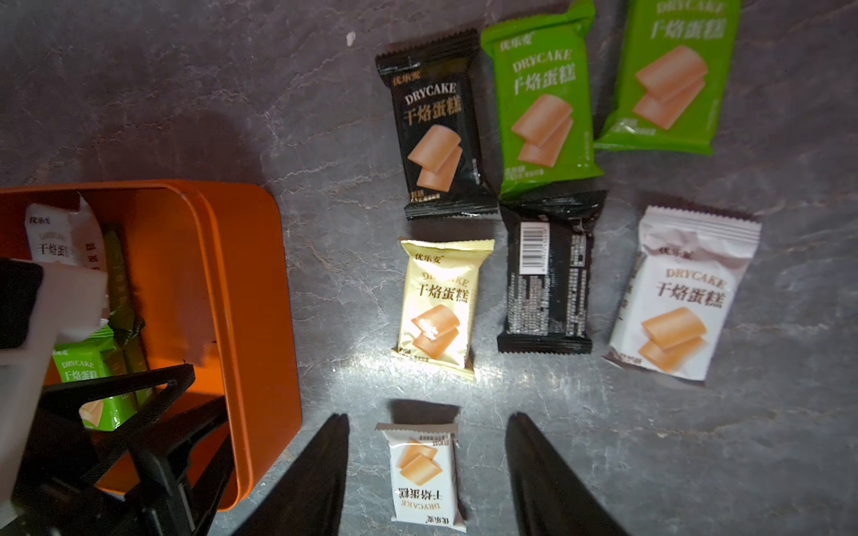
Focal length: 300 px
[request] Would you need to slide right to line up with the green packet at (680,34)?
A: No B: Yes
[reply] B
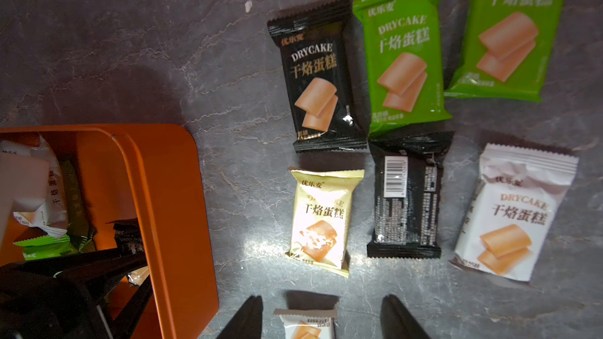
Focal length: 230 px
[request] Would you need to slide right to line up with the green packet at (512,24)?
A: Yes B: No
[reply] A
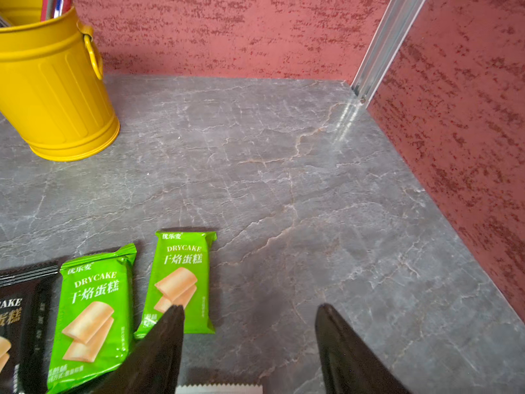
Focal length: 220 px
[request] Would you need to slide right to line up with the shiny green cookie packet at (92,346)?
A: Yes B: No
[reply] B
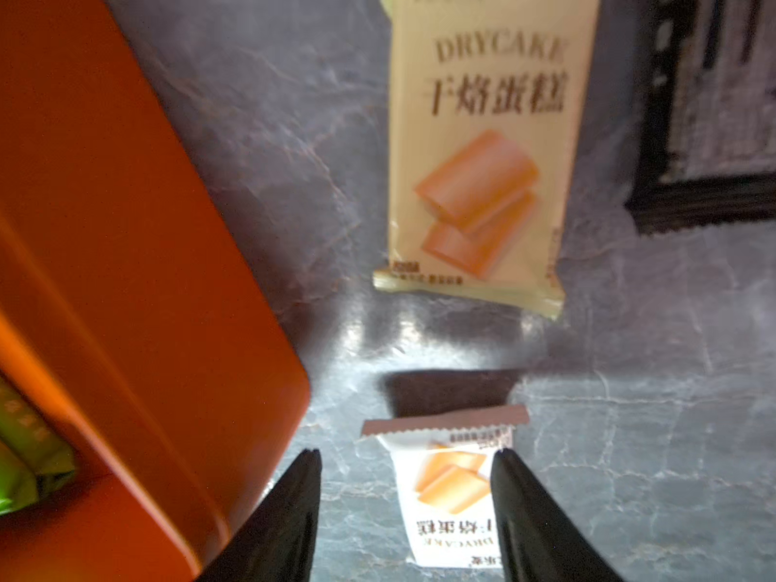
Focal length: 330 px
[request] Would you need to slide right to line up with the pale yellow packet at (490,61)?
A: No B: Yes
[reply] B
